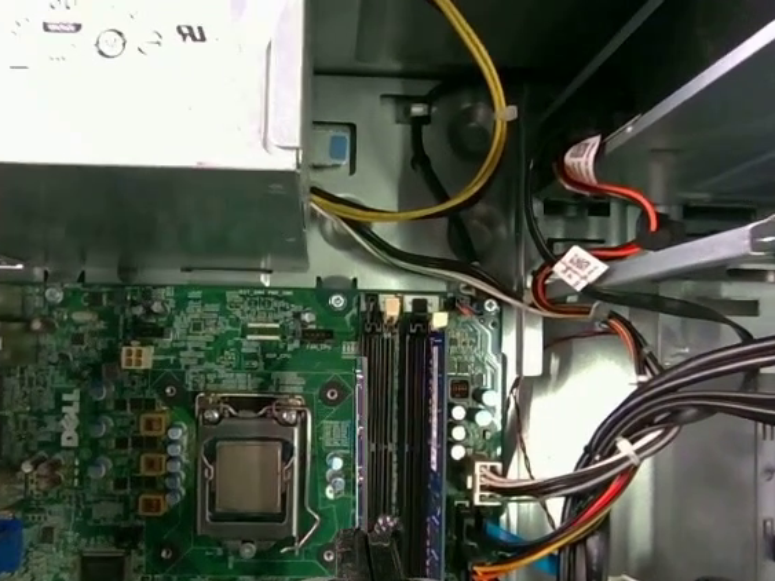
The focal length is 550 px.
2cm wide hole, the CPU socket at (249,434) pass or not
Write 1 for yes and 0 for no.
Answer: 0
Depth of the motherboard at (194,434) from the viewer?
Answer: ~25.3cm.
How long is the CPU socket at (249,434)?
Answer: ~6.6cm.
